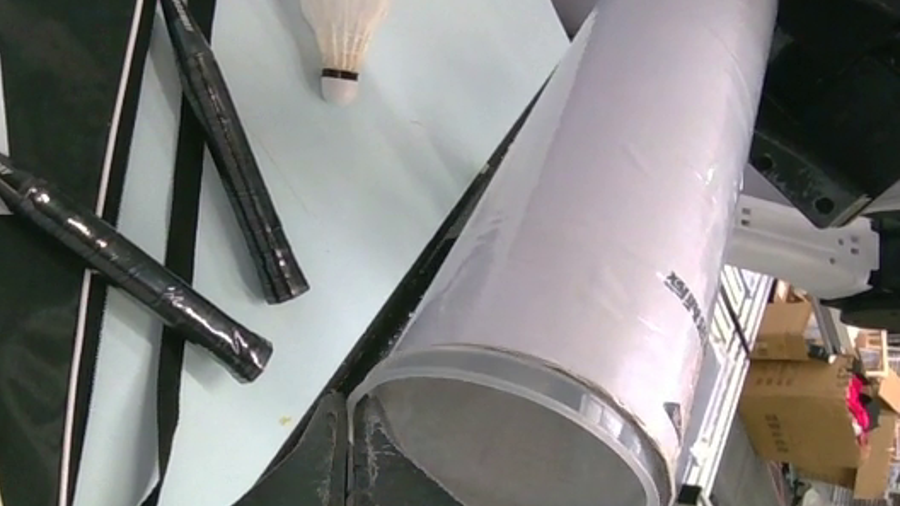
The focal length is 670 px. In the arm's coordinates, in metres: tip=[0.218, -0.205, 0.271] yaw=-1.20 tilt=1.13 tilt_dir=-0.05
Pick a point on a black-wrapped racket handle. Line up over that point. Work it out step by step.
Black-wrapped racket handle: at (109, 254)
Going straight down, the gripper lands at: (41, 399)
Offset right in the picture: about 0.028 m
Offset up in the picture: about 0.076 m
Picture right, in the arm's axes = (cos(yaw), sin(yaw)) = (cos(-1.20), sin(-1.20)) = (0.362, -0.932)
Picture up, in the arm's axes = (-sin(yaw), cos(yaw)) = (0.932, 0.362)
Move = offset right * picture right + offset up * picture up = 0.028 * (0.362, -0.932) + 0.076 * (0.932, 0.362) = (0.081, 0.001) m
Target = tip + move = (0.218, -0.205) + (0.081, 0.001) = (0.299, -0.204) m
Distance to move = sqrt(0.081^2 + 0.001^2) = 0.081 m
Lined up already (within 0.02 m)? 0.081 >= 0.02, so no
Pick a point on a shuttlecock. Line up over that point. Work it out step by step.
Shuttlecock: at (345, 7)
Going straight down, the gripper lands at: (41, 399)
Offset right in the picture: about 0.179 m
Offset up in the picture: about 0.264 m
Picture right, in the arm's axes = (cos(yaw), sin(yaw)) = (cos(-1.20), sin(-1.20)) = (0.362, -0.932)
Picture up, in the arm's axes = (-sin(yaw), cos(yaw)) = (0.932, 0.362)
Move = offset right * picture right + offset up * picture up = 0.179 * (0.362, -0.932) + 0.264 * (0.932, 0.362) = (0.311, -0.071) m
Target = tip + move = (0.218, -0.205) + (0.311, -0.071) = (0.529, -0.276) m
Distance to move = sqrt(0.311^2 + (-0.071)^2) = 0.319 m
Lined up already (within 0.02 m)? 0.319 >= 0.02, so no
